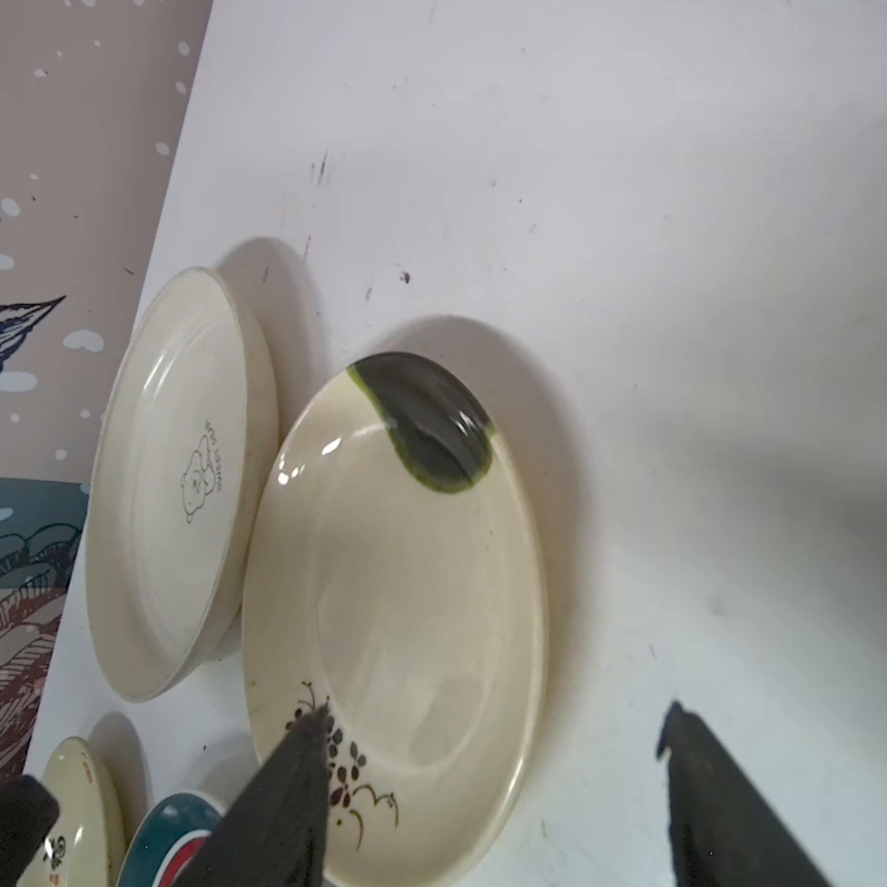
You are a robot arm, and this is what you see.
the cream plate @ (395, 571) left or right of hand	left
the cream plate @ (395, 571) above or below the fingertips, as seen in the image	above
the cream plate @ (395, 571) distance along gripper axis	0.10 m
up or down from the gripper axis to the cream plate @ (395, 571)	down
